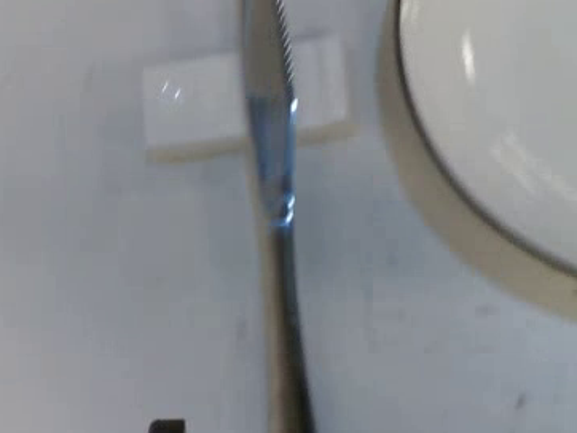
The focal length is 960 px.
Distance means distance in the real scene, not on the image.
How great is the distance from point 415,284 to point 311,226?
0.135 feet

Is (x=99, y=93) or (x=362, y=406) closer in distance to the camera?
(x=362, y=406)

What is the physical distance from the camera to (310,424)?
32.3 cm

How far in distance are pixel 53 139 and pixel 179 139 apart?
0.059m

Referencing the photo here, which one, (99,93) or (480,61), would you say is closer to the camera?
(480,61)

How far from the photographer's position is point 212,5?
1.207 feet

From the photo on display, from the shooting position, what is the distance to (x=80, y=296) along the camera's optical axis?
0.352m

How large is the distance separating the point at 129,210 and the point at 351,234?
0.273 ft

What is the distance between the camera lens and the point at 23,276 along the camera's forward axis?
35.9 cm

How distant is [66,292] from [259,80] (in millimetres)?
106

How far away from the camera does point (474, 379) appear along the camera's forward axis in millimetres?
320

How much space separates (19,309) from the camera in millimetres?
356

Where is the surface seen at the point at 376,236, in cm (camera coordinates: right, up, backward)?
(3.0, -0.7, -33.6)

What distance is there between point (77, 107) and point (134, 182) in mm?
39

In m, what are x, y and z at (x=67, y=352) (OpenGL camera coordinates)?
(-0.081, -0.050, -0.349)

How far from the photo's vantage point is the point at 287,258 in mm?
337

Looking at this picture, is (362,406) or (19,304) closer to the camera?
(362,406)

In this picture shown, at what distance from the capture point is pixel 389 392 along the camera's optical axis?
0.324 meters

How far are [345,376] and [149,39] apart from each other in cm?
14.8

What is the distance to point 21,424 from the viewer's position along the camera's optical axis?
346mm

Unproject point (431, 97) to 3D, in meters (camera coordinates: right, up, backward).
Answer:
(0.045, 0.037, -0.312)
